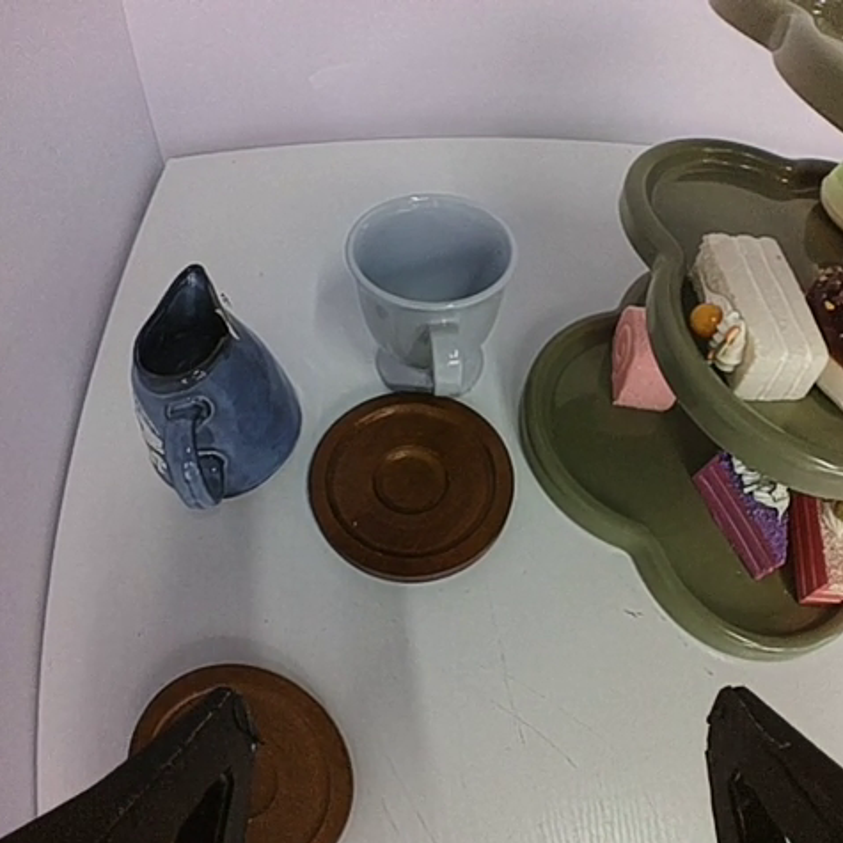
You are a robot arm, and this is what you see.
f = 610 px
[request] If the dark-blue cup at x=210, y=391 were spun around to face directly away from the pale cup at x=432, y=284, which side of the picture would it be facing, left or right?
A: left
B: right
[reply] A: left
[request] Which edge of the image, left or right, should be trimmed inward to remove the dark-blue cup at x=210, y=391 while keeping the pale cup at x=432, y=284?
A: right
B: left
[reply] B: left
